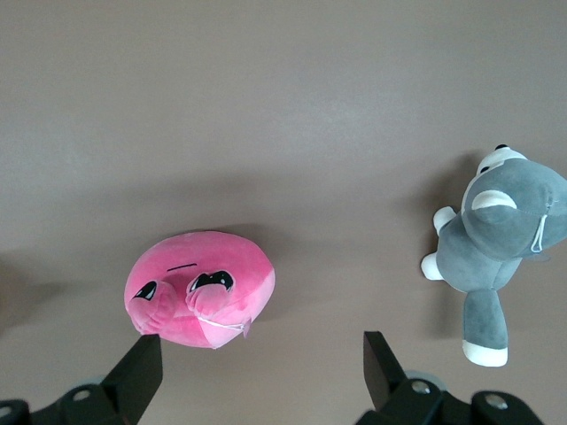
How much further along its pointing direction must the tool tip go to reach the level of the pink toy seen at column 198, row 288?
17 cm.
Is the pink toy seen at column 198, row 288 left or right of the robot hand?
Left.
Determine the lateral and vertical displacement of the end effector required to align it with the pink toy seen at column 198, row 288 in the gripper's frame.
Left 7 cm, then down 3 cm.
